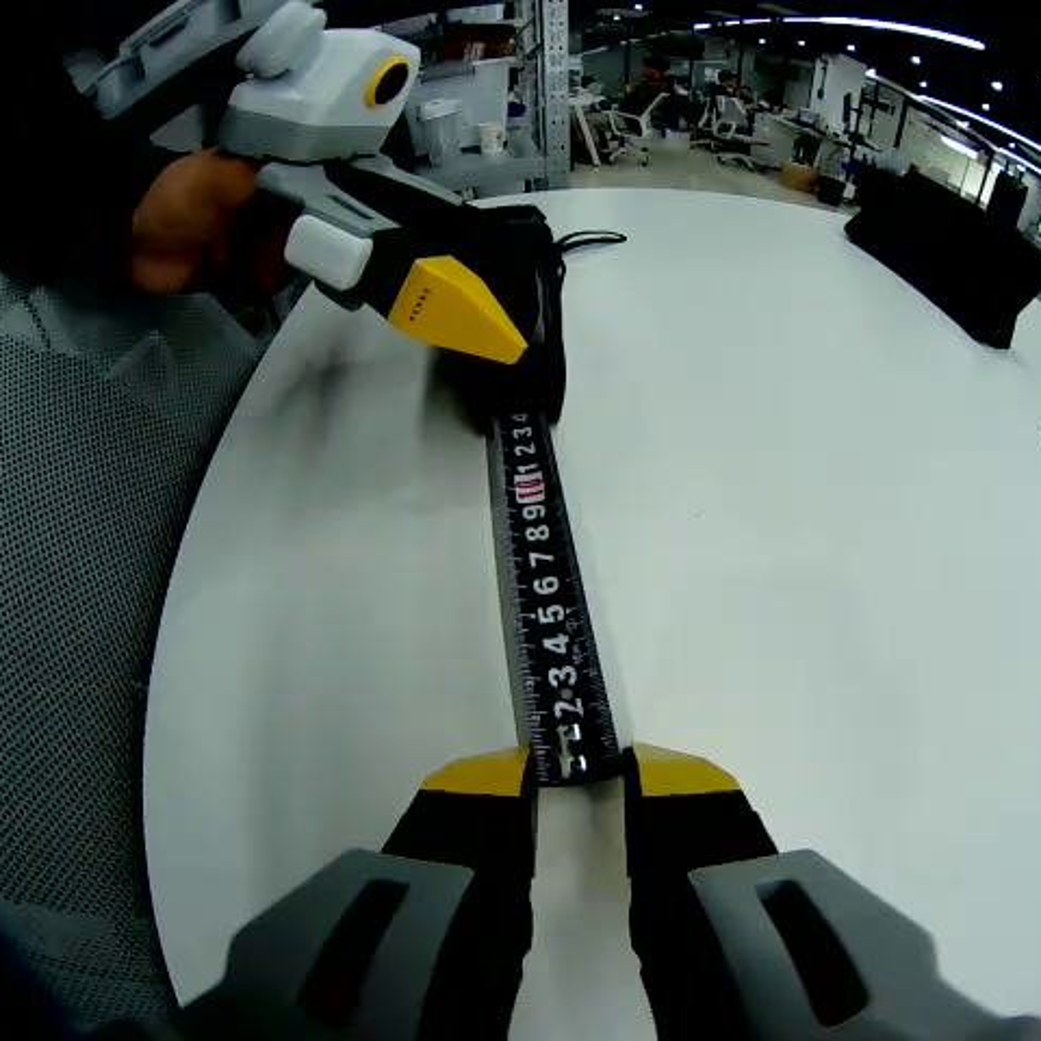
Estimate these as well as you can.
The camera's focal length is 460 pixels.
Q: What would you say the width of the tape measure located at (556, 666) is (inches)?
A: The real-world width of the tape measure located at (556, 666) is close to 1.0 inches.
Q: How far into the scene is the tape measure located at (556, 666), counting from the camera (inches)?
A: In this image, the depth of the tape measure located at (556, 666) is roughly 5.0 inches.
